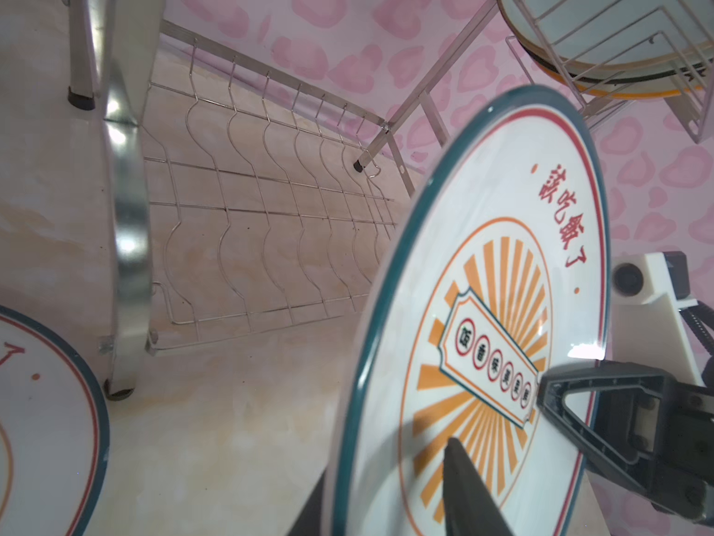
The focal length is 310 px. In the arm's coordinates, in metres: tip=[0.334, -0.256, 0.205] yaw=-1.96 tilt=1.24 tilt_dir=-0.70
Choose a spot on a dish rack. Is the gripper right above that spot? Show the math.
Dish rack: at (316, 213)
Where the gripper would land: (396, 458)
Error right in the picture ~ 0.033 m, after correcting for the viewing angle (in raw pixels, the point is left of the landing spot)
Error up in the picture ~ 0.283 m
Picture right, in the arm's axes = (cos(yaw), sin(yaw)) = (cos(-1.96), sin(-1.96)) = (-0.379, -0.925)
Picture up, in the arm's axes = (-sin(yaw), cos(yaw)) = (0.925, -0.379)
Move = error right * picture right + error up * picture up = 0.033 * (-0.379, -0.925) + 0.283 * (0.925, -0.379) = (0.249, -0.138) m
Goal = tip + move = (0.334, -0.256) + (0.249, -0.138) = (0.583, -0.394) m
Distance to move = sqrt(0.249**2 + (-0.138)**2) = 0.285 m
Lined up (within 0.02 m)? 0.285 >= 0.02, so no
